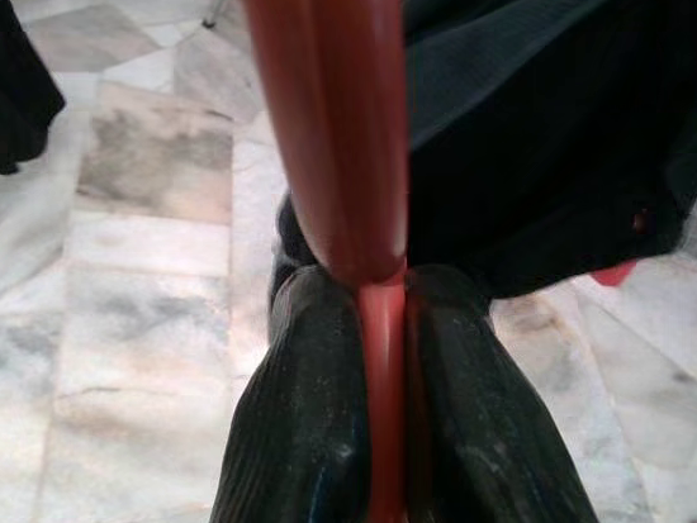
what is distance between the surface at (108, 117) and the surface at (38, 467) about 72.2 centimetres
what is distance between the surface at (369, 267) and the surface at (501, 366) about 2.3 centimetres
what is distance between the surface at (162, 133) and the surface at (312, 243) about 112.3 centimetres
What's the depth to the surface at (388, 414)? about 7.1 centimetres
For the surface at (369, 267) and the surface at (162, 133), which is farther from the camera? the surface at (162, 133)
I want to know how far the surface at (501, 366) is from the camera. about 6.8 centimetres
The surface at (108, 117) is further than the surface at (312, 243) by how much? about 102.3 centimetres
